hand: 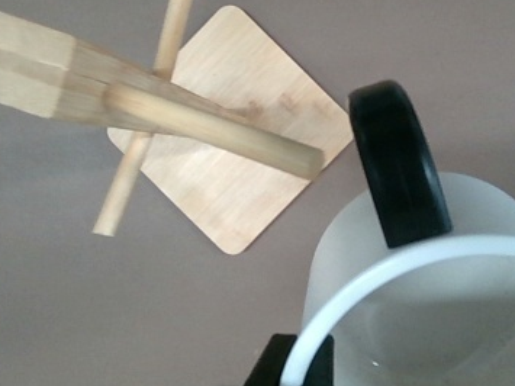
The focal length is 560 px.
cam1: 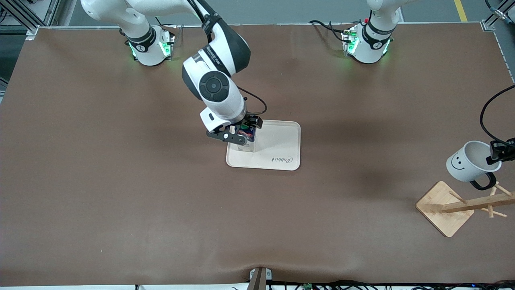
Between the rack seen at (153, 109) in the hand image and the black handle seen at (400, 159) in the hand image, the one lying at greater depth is the rack.
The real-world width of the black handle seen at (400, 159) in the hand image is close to 1.5 centimetres.
